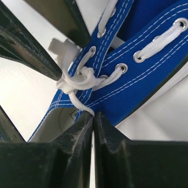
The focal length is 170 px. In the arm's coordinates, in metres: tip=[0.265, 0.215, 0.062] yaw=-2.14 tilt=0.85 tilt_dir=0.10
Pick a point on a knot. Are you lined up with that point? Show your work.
Knot: at (82, 80)
Going straight down, the gripper lands at: (95, 112)
Offset right in the image ~ 0.003 m
Offset up in the image ~ 0.033 m
Image right, in the arm's axes = (cos(yaw), sin(yaw)) = (cos(-2.14), sin(-2.14)) = (-0.539, -0.842)
Image up, in the arm's axes = (-sin(yaw), cos(yaw)) = (0.842, -0.539)
Move = offset right * image right + offset up * image up = 0.003 * (-0.539, -0.842) + 0.033 * (0.842, -0.539) = (0.026, -0.020) m
New position = tip + move = (0.265, 0.215) + (0.026, -0.020) = (0.291, 0.195) m
Length of the move = sqrt(0.026**2 + (-0.020)**2) = 0.033 m
Lined up (within 0.02 m)? 0.033 >= 0.02, so no
